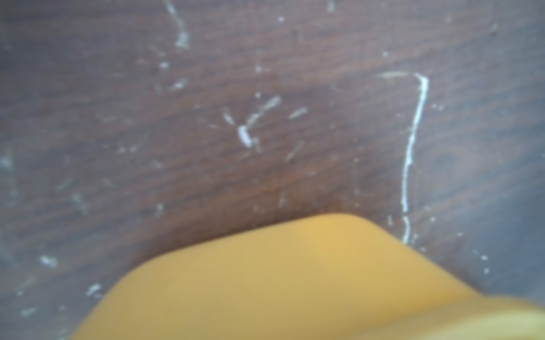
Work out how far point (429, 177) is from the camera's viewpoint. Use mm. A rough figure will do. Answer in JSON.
{"result_mm": 106}
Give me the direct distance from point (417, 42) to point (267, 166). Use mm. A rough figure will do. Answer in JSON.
{"result_mm": 86}
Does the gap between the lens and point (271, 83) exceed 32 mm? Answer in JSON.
{"result": true}
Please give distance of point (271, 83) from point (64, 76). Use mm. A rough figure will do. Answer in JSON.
{"result_mm": 73}
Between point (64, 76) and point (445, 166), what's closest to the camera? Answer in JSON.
{"result": "point (64, 76)"}
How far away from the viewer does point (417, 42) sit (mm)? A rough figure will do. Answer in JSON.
{"result_mm": 86}
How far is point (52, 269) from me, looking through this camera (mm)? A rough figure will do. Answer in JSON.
{"result_mm": 81}
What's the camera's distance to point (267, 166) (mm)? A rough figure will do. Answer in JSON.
{"result_mm": 88}
